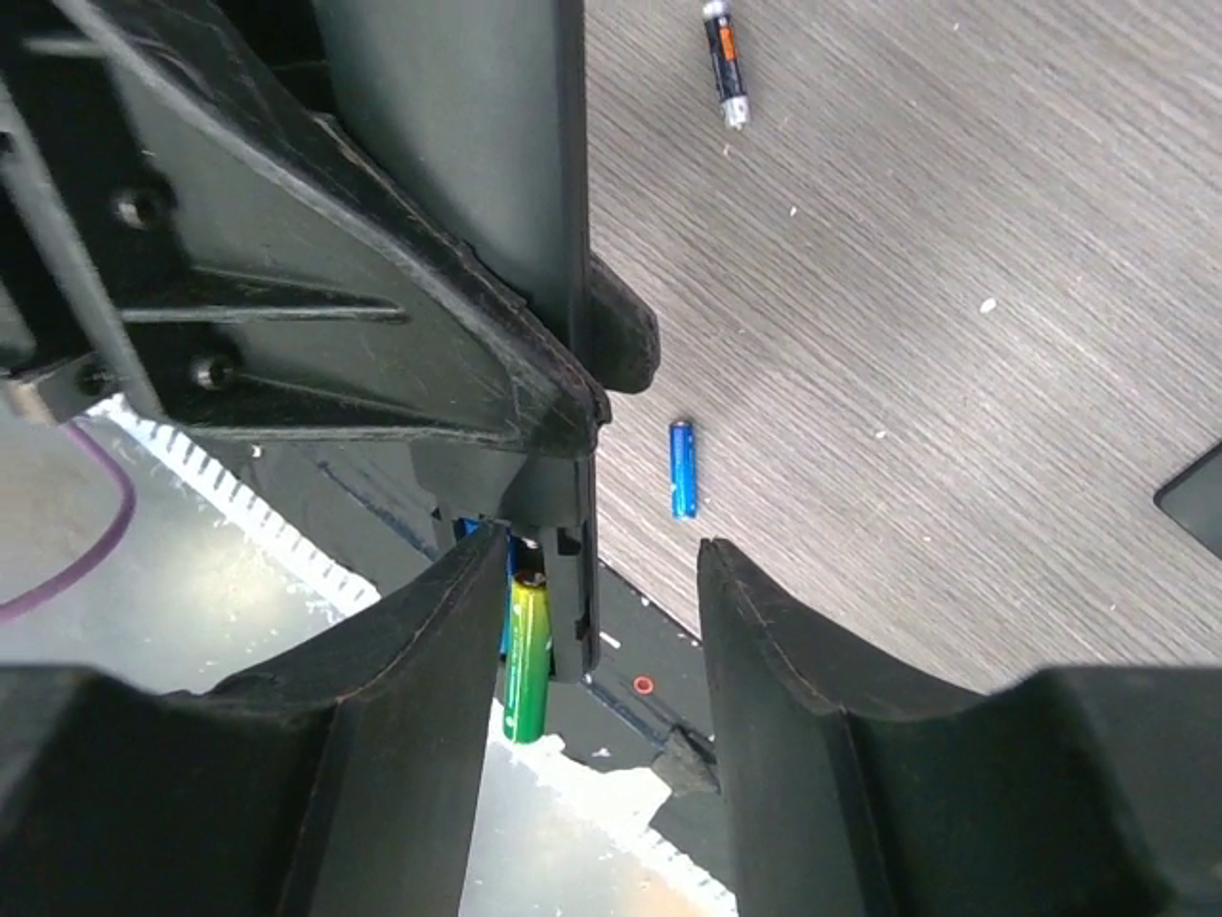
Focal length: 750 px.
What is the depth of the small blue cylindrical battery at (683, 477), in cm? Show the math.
Actual span ≈ 4.3 cm
Edges: (681, 421), (685, 518)
Span in pixels = √((685 - 681)² + (518 - 421)²) = 97 px
Distance = focal length · actual span / span in pixels = 750 · 4.3 / 97 = 33.2 cm
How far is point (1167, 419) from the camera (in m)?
0.270
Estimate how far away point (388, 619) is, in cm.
9.5
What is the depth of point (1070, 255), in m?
0.262
